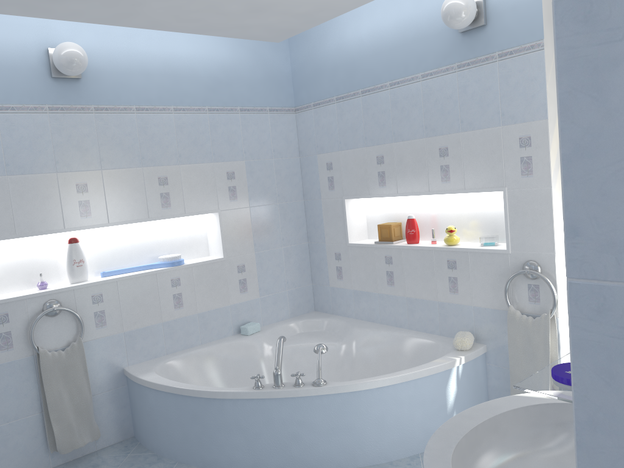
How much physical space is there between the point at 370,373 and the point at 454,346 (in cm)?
69

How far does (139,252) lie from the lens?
3.59m

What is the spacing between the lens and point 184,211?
358 centimetres

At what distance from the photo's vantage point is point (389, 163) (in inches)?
137

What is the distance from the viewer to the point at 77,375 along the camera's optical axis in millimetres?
3103

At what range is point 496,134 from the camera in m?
2.87

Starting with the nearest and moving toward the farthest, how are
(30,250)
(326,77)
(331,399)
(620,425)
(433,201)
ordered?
(620,425) → (331,399) → (30,250) → (433,201) → (326,77)

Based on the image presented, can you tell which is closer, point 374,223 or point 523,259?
point 523,259

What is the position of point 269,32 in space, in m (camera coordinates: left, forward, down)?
(0.26, 3.29, -1.23)

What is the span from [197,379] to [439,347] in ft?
5.08

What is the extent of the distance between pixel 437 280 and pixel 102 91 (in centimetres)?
232

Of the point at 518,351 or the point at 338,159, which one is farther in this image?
the point at 338,159

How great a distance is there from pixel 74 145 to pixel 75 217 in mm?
417

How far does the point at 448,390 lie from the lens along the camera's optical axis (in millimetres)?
2913

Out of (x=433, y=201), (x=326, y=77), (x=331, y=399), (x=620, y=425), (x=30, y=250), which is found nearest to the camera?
(x=620, y=425)

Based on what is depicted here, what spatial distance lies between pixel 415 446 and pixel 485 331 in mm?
763

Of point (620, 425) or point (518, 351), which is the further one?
point (518, 351)

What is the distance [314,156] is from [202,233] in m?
1.01

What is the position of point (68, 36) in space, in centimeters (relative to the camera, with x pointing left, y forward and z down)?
(140, 311, -113)

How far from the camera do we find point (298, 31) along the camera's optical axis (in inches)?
131

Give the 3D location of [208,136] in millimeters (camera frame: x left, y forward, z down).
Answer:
(704, 3684, -663)

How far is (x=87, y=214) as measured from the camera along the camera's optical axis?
10.5ft

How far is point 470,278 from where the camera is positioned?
3126mm
